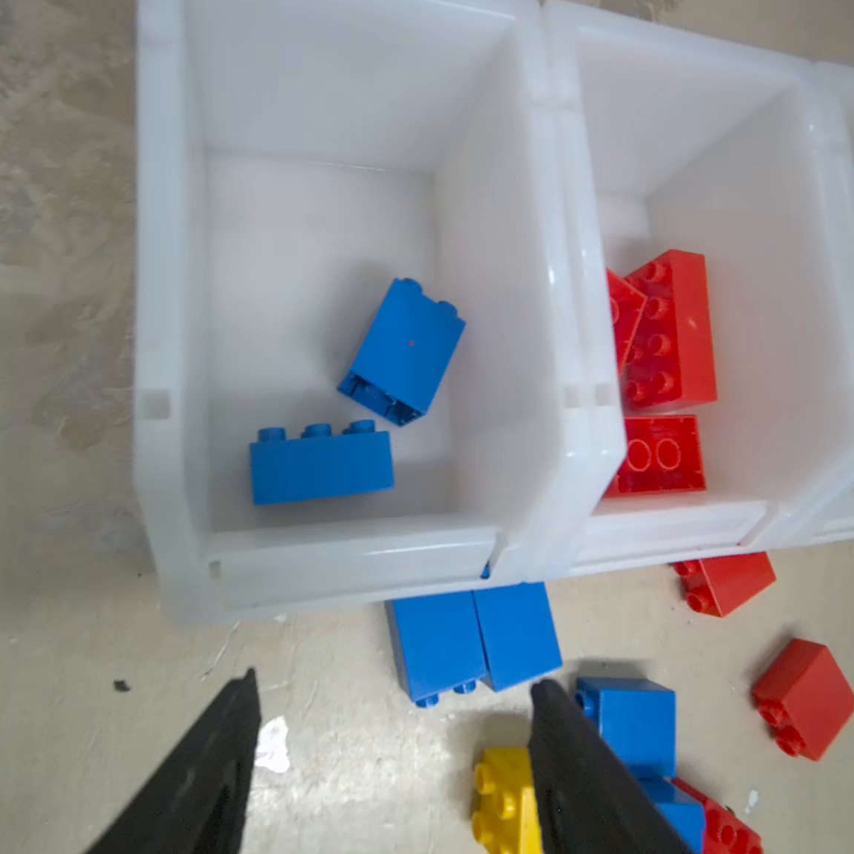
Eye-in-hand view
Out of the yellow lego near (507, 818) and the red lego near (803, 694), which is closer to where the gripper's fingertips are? The yellow lego
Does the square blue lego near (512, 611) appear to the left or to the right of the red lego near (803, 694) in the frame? Left
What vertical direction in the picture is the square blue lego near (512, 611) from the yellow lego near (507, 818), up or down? Up
